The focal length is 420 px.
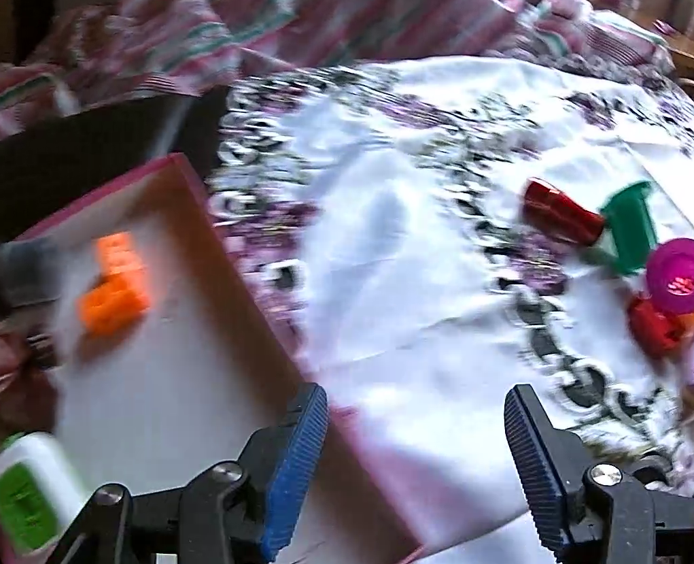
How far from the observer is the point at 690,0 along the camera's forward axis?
0.901m

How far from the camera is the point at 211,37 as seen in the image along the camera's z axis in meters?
0.548

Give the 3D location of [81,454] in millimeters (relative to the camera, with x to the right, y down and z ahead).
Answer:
(-150, 92, 182)

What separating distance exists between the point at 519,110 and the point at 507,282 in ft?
0.857

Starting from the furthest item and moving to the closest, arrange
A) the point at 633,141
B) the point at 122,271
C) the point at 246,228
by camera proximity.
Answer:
the point at 633,141 → the point at 246,228 → the point at 122,271

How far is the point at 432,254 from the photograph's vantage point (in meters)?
0.272

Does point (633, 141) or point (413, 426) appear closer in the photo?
point (413, 426)

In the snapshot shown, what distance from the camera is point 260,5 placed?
58.6 cm

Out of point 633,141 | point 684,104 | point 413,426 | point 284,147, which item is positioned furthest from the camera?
point 684,104

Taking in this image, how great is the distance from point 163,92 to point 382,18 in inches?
13.53

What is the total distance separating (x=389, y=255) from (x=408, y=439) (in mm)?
122

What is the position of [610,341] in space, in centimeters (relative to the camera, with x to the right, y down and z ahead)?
(16.8, 3.9, 22.9)

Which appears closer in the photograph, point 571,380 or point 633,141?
point 571,380

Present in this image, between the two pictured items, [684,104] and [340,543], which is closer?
[340,543]

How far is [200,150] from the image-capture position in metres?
0.348

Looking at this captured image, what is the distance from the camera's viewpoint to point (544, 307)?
24.5 centimetres

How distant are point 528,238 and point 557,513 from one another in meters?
0.254

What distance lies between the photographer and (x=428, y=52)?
0.542m

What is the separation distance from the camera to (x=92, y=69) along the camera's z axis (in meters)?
0.544

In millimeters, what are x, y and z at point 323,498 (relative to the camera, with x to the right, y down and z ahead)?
(-14, 98, 173)

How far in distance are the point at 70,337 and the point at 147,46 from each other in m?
0.529

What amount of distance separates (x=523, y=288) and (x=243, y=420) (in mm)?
189

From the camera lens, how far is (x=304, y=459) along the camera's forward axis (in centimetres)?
8.6
